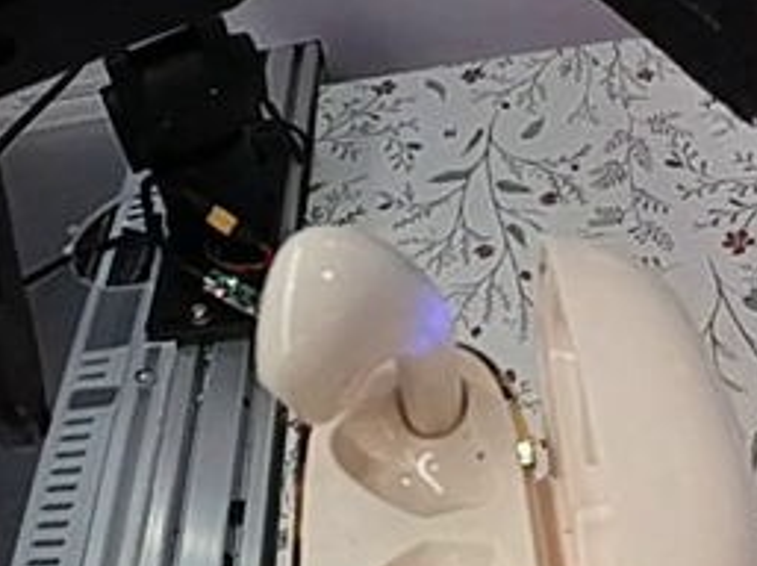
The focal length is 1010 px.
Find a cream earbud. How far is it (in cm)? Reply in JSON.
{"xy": [346, 311], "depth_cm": 9.0}
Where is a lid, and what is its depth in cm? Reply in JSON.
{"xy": [655, 502], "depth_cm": 7.0}
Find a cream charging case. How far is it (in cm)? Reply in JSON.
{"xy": [446, 549], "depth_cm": 8.5}
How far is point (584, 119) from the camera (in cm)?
65.3
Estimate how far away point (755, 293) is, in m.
0.503
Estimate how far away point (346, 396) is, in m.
0.091
